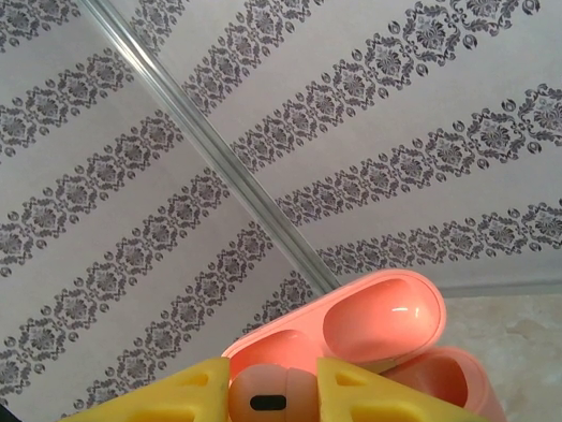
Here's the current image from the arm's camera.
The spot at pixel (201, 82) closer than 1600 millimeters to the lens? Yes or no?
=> Yes
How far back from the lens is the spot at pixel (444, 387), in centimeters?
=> About 9.6 centimeters
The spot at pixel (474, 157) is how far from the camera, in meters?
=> About 0.509 meters
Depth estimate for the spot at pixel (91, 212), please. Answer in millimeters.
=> About 674 millimeters
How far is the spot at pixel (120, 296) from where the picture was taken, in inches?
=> About 26.4 inches
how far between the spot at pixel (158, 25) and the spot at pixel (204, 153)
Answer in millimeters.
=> About 230 millimeters
